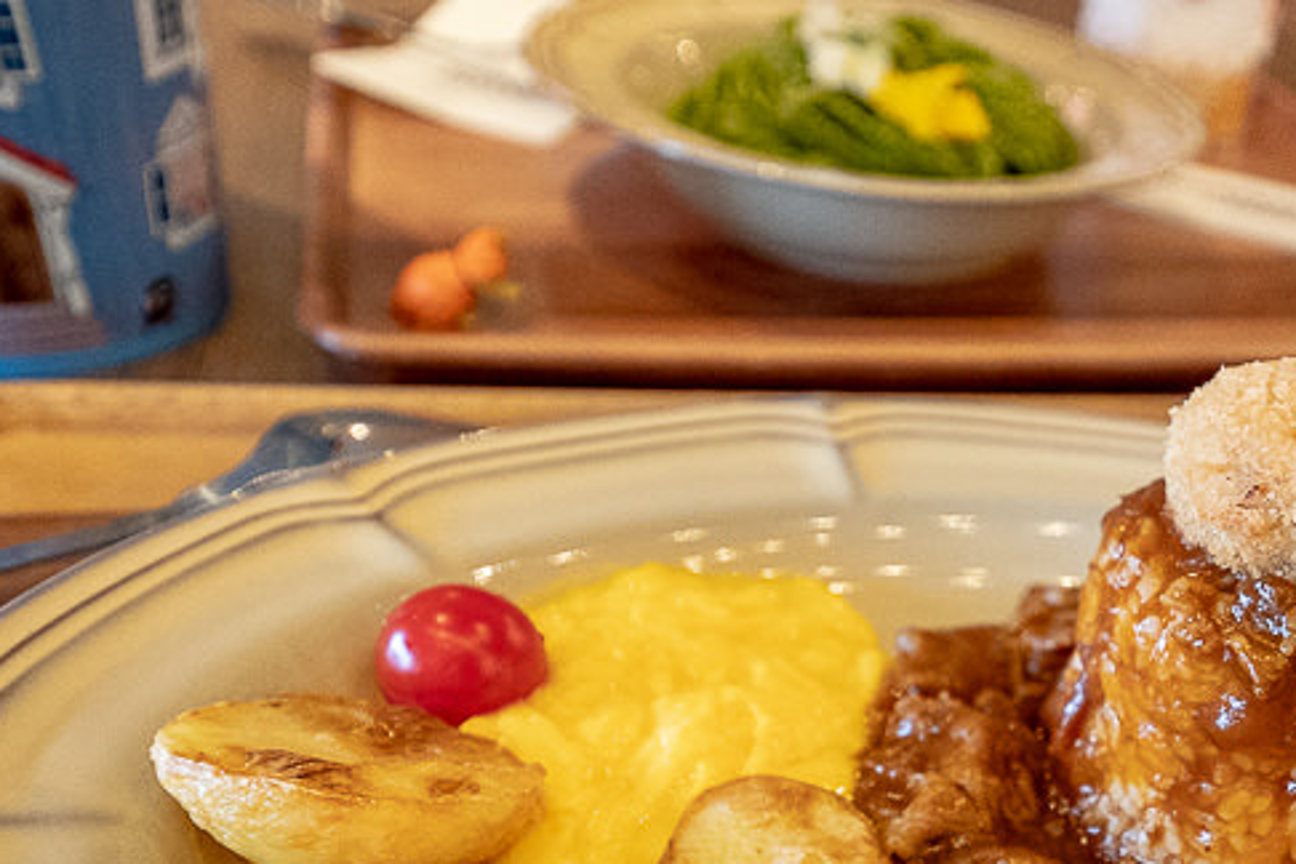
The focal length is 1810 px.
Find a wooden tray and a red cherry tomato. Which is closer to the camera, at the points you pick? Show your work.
Wooden tray: pixel (854, 334), depth: about 44.6 cm
Red cherry tomato: pixel (457, 652), depth: about 30.3 cm
Compare the depths: 30.3 < 44.6
Answer: red cherry tomato
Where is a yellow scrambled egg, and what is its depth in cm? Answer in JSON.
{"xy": [678, 716], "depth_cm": 31.3}
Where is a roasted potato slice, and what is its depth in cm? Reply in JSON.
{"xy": [345, 788], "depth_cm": 26.5}
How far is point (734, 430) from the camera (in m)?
0.371
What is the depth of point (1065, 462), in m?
0.376
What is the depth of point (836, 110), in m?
0.478
